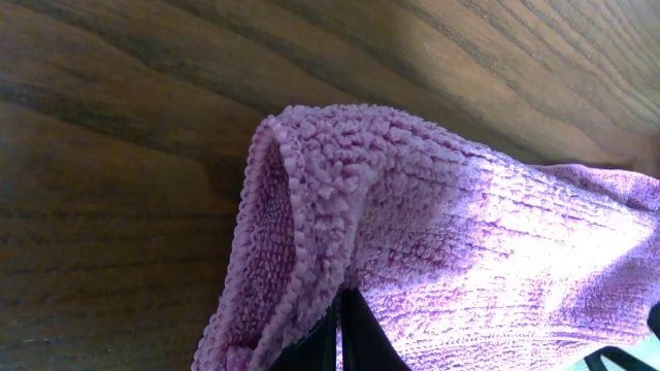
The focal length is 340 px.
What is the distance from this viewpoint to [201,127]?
0.07 m

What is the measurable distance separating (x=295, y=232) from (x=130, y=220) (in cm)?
3.3

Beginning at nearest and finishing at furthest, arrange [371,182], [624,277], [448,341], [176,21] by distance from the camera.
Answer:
[176,21] < [371,182] < [448,341] < [624,277]

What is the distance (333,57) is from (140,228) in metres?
0.06

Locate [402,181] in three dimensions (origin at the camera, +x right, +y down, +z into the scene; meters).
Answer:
(0.020, -0.001, 0.094)

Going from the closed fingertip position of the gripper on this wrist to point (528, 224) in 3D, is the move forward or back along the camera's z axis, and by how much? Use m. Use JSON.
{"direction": "forward", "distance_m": 0.042}

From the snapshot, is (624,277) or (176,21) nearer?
(176,21)

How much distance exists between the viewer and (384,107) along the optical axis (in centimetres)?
9.4

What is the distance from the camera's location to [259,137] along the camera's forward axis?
7.5cm

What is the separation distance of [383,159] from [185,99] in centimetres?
4.8

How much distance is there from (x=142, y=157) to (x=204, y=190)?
14 mm

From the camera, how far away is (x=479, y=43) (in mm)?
114

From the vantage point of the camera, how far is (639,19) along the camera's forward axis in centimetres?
18.4

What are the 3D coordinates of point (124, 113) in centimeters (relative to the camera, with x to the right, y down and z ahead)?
(-3.9, -1.4, 6.2)

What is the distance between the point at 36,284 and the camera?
0.06 meters

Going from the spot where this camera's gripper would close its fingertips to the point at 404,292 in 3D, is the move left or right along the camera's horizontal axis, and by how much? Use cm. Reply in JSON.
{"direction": "right", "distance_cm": 2.5}

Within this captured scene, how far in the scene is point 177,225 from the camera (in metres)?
0.07

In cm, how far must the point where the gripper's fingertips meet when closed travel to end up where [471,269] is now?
6.1

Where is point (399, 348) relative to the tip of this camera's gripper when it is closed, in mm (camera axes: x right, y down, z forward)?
(24, 23, 20)

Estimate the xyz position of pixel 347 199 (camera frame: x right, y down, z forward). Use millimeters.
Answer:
(3, 3, 78)

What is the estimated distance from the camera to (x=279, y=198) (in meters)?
0.08

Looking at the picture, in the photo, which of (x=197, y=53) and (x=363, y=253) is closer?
(x=197, y=53)

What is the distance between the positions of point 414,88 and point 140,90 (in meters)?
0.07

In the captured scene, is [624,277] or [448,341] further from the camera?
[624,277]

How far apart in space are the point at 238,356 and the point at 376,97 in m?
0.07

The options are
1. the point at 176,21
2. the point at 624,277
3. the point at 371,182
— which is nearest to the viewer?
the point at 176,21

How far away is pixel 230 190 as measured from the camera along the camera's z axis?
0.08 meters
